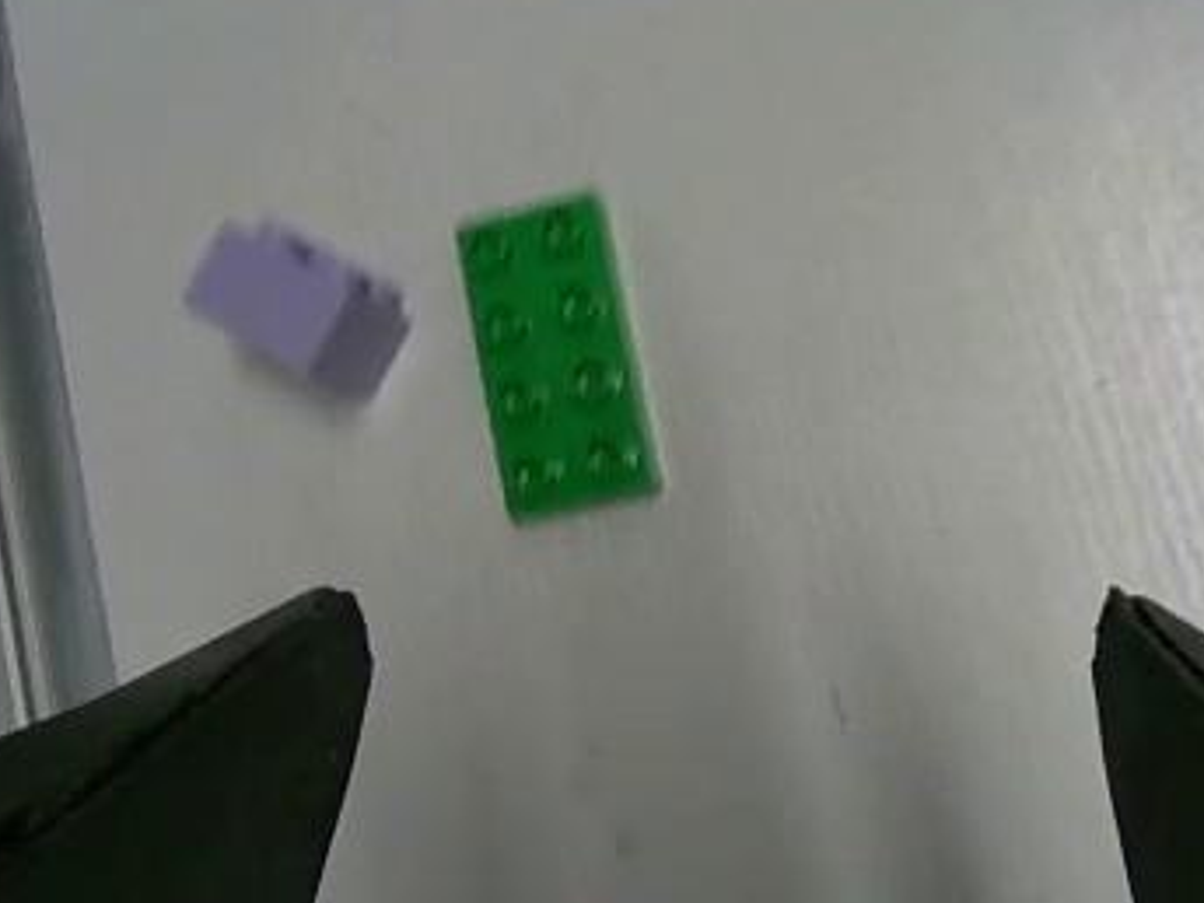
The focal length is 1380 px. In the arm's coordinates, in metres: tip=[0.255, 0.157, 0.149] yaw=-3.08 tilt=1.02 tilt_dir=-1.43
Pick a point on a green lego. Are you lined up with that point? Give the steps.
Green lego: pixel (561, 386)
Where the gripper would land if lowered straight down: (839, 639)
Error right in the image ≈ -0.058 m
Error up in the image ≈ 0.052 m
Image right, in the arm's axes = (cos(yaw), sin(yaw)) = (cos(-3.08), sin(-3.08)) = (-0.998, -0.062)
Image up, in the arm's axes = (-sin(yaw), cos(yaw)) = (0.062, -0.998)
Move = error right · image right + error up · image up = -0.058 · (-0.998, -0.062) + 0.052 · (0.062, -0.998) = (0.061, -0.048) m
Goal = tip + move = (0.255, 0.157) + (0.061, -0.048) = (0.316, 0.109) m
Length of the move = √(0.061² + (-0.048)²) = 0.078 m
Lined up (within 0.02 m)? 0.078 ≥ 0.02, so no
